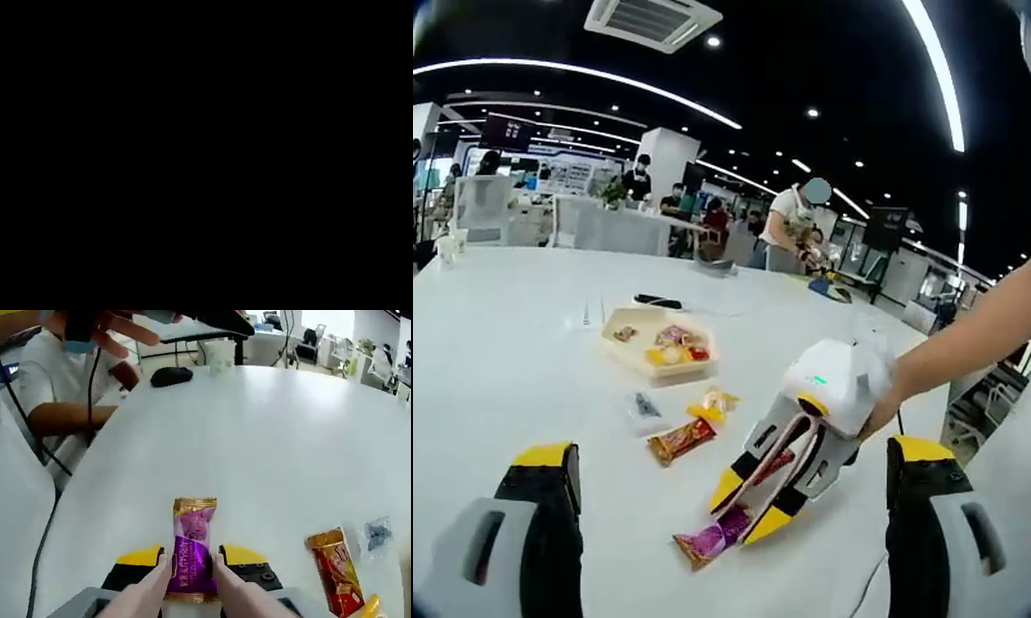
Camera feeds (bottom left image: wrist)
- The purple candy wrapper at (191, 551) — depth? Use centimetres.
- Approx. 11.9 centimetres
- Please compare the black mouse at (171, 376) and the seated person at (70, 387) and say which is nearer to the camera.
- The black mouse
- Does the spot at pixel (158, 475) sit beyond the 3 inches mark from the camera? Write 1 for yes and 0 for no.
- 1
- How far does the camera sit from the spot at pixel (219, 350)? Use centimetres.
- Approx. 36.2 centimetres
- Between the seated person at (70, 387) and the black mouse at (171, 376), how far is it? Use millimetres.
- Approx. 367 millimetres
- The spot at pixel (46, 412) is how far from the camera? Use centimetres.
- Approx. 28.7 centimetres
